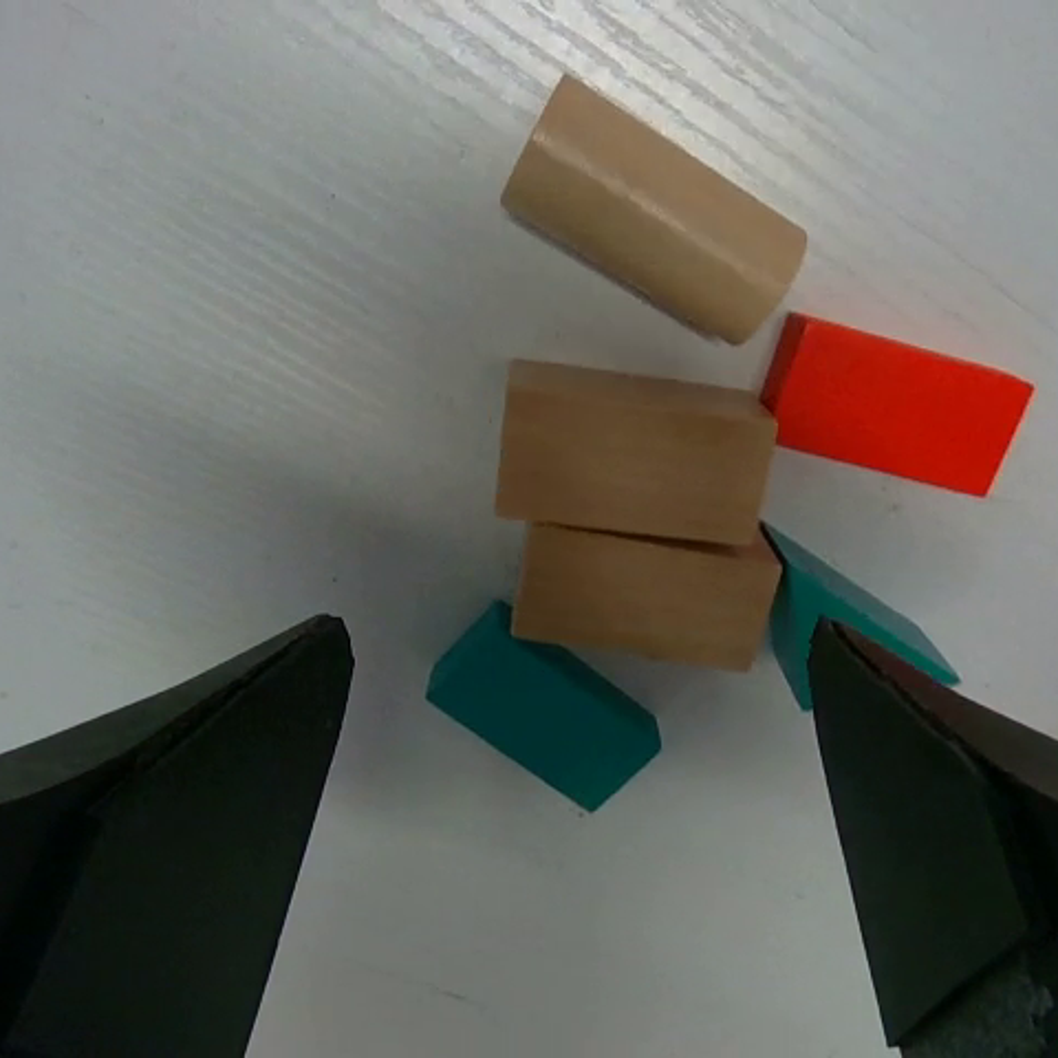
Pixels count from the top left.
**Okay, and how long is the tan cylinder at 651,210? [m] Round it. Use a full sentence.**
Based on the photo, the length of the tan cylinder at 651,210 is estimated at 0.05 meters.

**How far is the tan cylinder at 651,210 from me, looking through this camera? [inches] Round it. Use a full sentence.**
The tan cylinder at 651,210 has a depth from the camera of 6 inches.

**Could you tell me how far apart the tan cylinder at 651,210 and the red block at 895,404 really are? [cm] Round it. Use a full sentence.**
Between the tan cylinder at 651,210 and the red block at 895,404, the distance is 6 centimeters.

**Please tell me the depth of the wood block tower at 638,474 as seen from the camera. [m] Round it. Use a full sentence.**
From the viewpoint of this photo, the wood block tower at 638,474 is 0.16 meters away.

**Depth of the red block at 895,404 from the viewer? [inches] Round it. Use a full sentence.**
The camera sees the red block at 895,404 at a depth of 7 inches.

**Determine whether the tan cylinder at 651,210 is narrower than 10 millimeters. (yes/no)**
no

